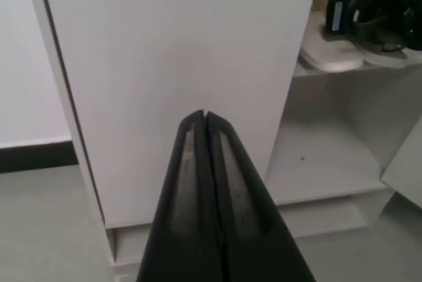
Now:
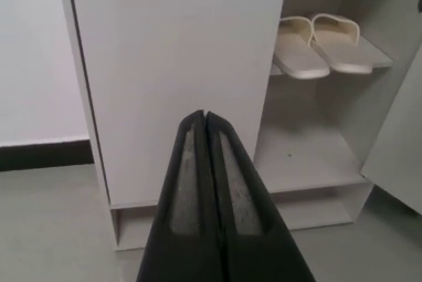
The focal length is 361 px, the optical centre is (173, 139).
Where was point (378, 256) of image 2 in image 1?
[397, 266]
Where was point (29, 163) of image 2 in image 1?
[13, 165]
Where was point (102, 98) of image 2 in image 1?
[87, 114]
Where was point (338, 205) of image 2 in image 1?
[353, 208]
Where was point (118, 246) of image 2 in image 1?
[115, 262]
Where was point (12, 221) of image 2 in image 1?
out of view
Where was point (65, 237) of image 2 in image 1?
[55, 251]
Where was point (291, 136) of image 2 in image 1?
[303, 136]
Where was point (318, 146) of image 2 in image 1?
[334, 147]
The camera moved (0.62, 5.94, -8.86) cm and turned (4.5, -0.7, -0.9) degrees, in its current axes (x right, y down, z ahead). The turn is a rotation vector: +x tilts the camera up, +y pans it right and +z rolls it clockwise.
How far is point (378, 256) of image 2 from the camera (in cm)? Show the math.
Match in image 1: (397, 266)
Lens distortion: too large to triangulate
Depth by eye ≈ 75.0 cm
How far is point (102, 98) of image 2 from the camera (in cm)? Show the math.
Match in image 1: (87, 114)
Lens distortion: small
Corrected for the turn = (87, 114) rotated by (-4.5, 0.7, 0.9) degrees = (92, 141)
Disparity in y = 141 - 98 = 43 px
Pixels from centre = 141 - 139 = 2 px
Depth = (focal length * move down - pixels from centre * move ahead) / disparity = (361 * 5.94 - 2 * (-8.86)) / 43 = (2144.34 - (-17.72)) / 43 = 2162.06 / 43 = 50.3 cm
